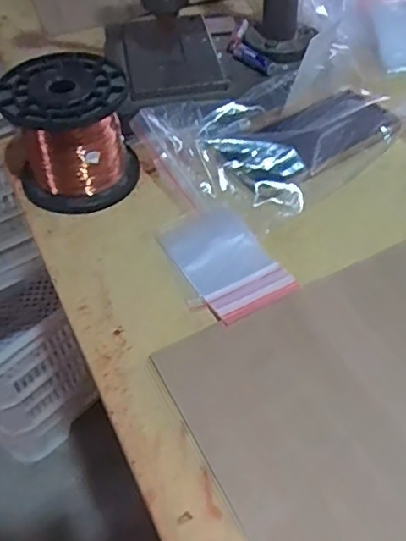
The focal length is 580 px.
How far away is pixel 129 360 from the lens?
0.374 m

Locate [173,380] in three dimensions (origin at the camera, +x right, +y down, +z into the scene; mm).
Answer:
(-18, 67, 362)

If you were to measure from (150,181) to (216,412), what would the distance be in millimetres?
225

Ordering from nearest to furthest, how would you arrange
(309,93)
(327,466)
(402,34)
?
(327,466), (309,93), (402,34)

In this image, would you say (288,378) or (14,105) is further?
(14,105)

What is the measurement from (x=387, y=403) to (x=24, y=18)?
678 millimetres

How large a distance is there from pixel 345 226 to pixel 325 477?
19.7 centimetres

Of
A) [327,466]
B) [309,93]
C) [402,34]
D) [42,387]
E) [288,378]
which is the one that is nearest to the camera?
[327,466]

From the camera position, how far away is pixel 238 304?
1.298 feet

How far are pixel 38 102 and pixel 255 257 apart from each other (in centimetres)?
19.5

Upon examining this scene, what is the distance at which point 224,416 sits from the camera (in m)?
0.347

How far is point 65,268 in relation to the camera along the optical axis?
1.418ft

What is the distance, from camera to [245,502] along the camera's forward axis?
1.034 ft

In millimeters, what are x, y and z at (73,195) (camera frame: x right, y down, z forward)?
(-104, -60, 469)

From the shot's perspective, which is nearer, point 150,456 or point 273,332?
point 150,456

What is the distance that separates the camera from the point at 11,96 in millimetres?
442

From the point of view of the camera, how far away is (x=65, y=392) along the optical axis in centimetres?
107.3

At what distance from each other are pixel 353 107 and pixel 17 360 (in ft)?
2.134

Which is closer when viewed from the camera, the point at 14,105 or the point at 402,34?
the point at 14,105

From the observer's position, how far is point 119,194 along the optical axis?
1.579 feet

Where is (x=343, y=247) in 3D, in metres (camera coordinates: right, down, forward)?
(0.105, -0.017, 0.430)

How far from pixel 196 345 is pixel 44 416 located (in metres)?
0.767

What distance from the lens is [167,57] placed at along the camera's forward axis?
1.900ft
